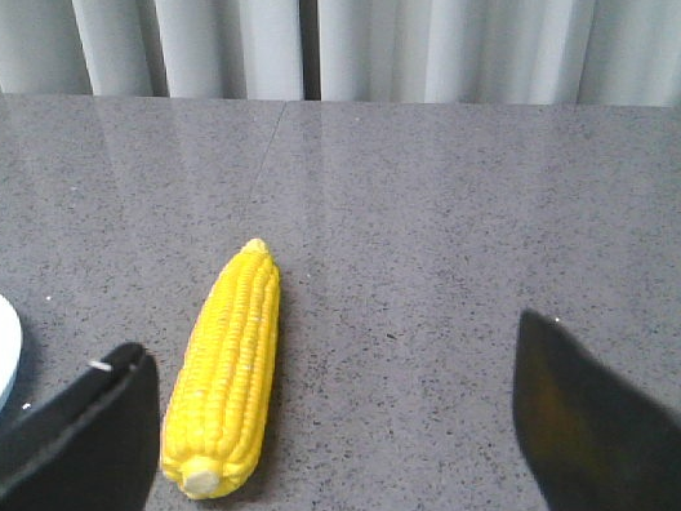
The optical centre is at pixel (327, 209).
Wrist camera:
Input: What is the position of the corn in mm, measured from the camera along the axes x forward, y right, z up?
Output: (294, -50, -91)
